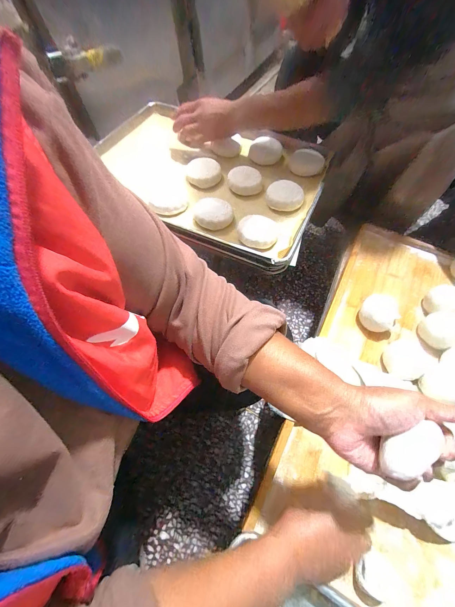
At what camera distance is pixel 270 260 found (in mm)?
450

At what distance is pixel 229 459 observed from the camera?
0.603 metres

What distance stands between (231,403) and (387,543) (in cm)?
39.8

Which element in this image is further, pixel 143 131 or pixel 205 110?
pixel 143 131

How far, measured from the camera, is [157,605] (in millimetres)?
208

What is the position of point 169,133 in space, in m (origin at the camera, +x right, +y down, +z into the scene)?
(-0.152, -0.448, 0.634)

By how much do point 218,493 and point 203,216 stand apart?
0.638 m

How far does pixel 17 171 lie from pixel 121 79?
40.28 inches

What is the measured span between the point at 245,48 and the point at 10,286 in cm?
160.1

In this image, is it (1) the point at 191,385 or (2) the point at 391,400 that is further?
(1) the point at 191,385

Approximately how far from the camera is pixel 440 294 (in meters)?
0.499

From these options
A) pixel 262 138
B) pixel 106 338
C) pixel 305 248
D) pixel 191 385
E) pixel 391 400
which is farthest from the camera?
pixel 305 248

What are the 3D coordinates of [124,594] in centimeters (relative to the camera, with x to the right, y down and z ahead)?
(-9.2, 25.9, 21.4)

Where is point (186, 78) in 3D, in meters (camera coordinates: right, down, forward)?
(-0.173, -0.956, 1.024)

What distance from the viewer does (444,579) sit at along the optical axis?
0.328 metres

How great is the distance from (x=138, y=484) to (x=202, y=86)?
1.424 metres

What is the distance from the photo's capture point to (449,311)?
1.561ft

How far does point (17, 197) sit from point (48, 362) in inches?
3.43

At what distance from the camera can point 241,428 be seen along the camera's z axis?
0.632m

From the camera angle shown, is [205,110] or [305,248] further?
[305,248]

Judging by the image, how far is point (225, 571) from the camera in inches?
9.14

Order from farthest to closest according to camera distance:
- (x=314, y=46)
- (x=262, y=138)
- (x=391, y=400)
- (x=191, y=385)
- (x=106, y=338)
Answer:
1. (x=262, y=138)
2. (x=314, y=46)
3. (x=191, y=385)
4. (x=391, y=400)
5. (x=106, y=338)

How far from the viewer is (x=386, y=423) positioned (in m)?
0.207
